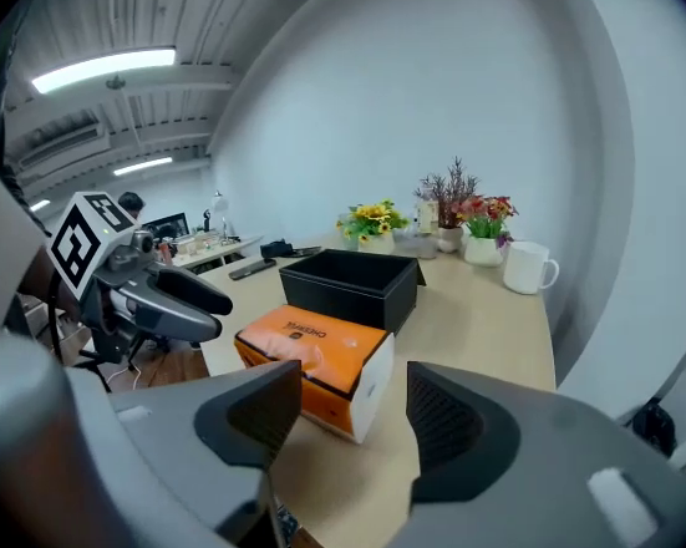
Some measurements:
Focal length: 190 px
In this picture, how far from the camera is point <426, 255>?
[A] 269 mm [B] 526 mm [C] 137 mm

[B] 526 mm

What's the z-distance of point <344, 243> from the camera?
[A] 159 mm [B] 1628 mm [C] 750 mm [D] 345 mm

[C] 750 mm

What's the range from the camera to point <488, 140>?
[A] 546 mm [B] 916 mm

[A] 546 mm

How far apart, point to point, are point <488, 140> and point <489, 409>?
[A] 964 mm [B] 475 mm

[A] 964 mm

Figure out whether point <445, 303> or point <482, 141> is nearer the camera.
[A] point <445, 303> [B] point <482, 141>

[A] point <445, 303>

